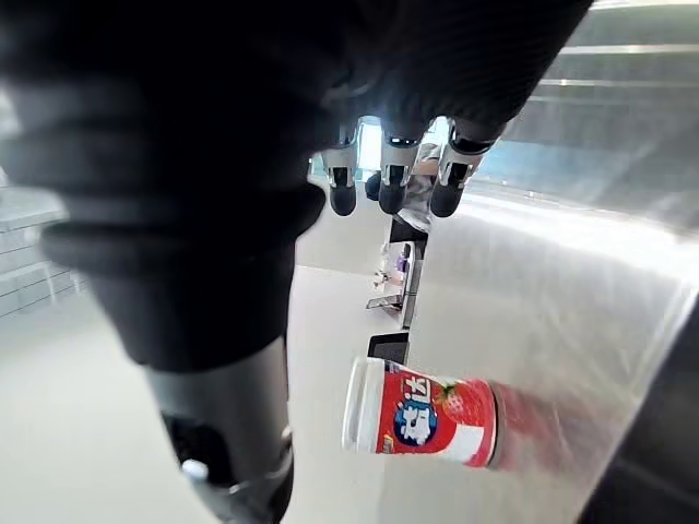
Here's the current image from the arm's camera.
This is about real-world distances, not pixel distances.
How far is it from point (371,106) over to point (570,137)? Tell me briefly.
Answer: The distance is about 0.151 metres.
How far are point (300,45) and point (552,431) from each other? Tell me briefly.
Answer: Somewhere around 0.191 metres.
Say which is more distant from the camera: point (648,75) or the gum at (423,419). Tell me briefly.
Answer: I think the gum at (423,419).
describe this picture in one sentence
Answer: A sideways wrist-camera view shows a black robotic hand with metallic fingers over a shiny metal table, with a red, white-lidded strawberry container standing on it and a room in the background.
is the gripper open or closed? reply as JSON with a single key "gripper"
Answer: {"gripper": "open"}
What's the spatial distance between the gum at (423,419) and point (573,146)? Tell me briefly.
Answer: approx 0.180 metres
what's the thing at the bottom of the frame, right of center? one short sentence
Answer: It's a red container with a white lid and a strawberry on its label.
